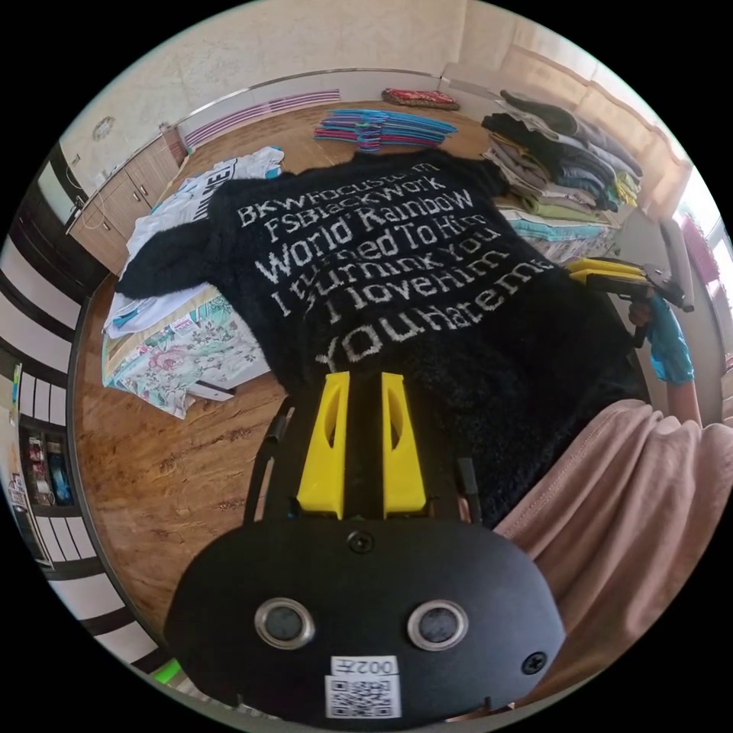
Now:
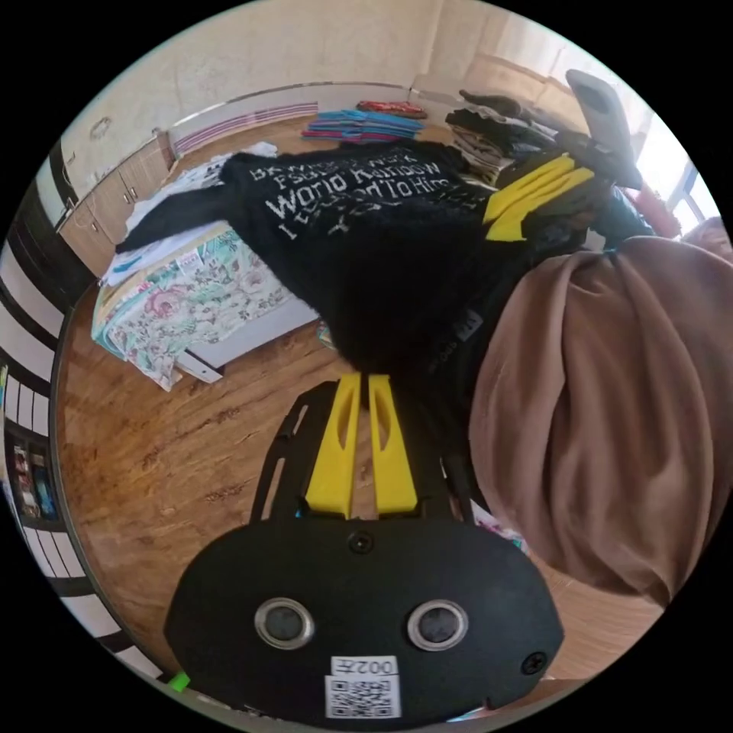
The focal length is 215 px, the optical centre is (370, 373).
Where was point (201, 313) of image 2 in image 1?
[206, 362]
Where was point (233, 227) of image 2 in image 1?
[221, 293]
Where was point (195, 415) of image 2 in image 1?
[209, 430]
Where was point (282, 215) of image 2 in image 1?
[275, 280]
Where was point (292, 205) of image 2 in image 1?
[286, 266]
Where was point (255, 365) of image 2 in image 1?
[266, 387]
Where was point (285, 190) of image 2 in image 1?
[277, 244]
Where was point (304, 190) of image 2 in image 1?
[299, 245]
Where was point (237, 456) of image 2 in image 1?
[248, 473]
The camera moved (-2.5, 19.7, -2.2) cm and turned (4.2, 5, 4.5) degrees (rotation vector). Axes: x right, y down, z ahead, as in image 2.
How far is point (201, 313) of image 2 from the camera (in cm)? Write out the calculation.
Same point in image 1: (206, 362)
Lens distortion: too large to triangulate
Depth by eye ≈ 45.2 cm
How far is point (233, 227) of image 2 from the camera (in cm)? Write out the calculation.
Same point in image 1: (221, 293)
Lens distortion: too large to triangulate
Depth by eye ≈ 31.6 cm
